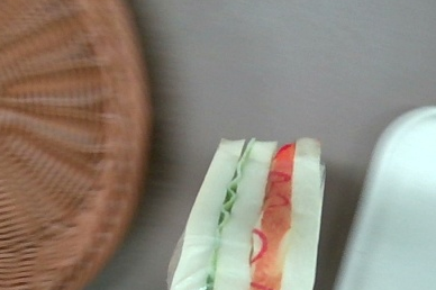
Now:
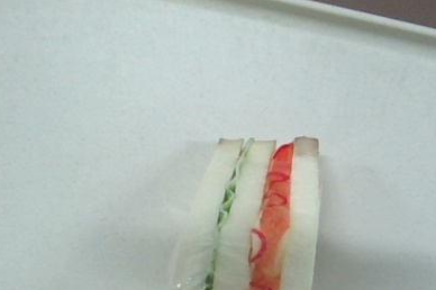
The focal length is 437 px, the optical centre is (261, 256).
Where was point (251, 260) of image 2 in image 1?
moved
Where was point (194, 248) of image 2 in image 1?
moved
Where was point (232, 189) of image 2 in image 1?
moved
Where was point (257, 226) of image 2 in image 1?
moved
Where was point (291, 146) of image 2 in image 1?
moved
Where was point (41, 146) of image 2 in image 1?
out of view
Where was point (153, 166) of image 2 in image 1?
out of view
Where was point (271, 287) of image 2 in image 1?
moved
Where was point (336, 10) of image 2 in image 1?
out of view
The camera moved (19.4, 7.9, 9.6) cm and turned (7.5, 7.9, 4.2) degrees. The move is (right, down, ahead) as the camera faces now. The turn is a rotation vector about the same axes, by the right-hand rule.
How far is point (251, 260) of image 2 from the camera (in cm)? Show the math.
In image 1: it moved, so can't triangulate
Estimated depth ≈ 13.8 cm
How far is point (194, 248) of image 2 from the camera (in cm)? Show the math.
In image 1: it moved, so can't triangulate
Estimated depth ≈ 13.9 cm
